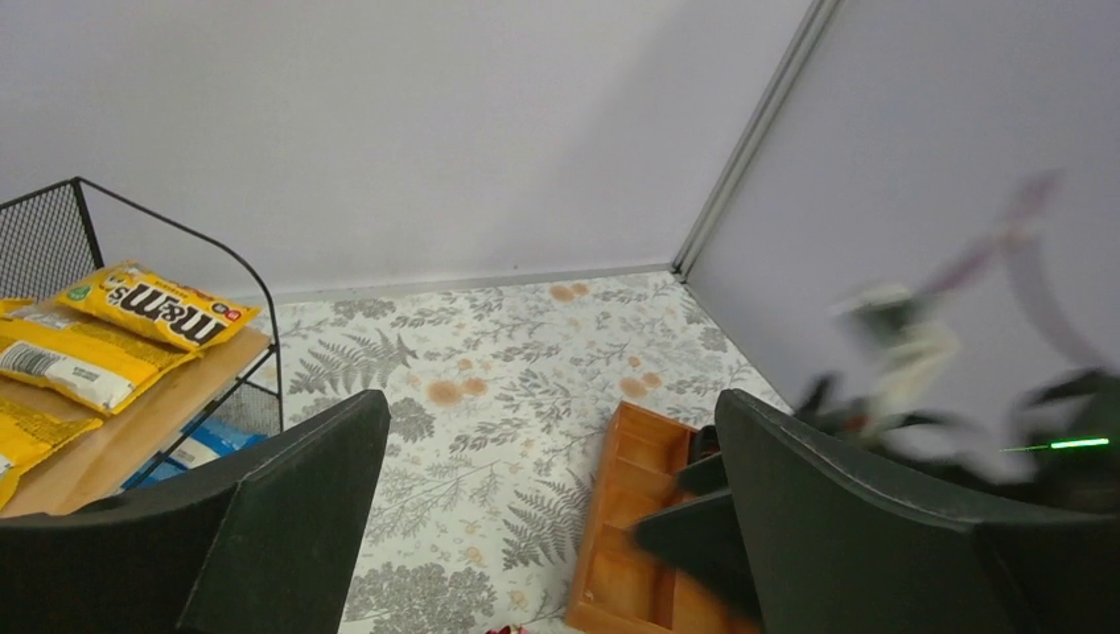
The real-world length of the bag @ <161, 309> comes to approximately 12 cm.
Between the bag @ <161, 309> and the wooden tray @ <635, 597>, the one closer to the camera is the bag.
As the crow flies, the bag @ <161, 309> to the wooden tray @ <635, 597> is 48 cm.
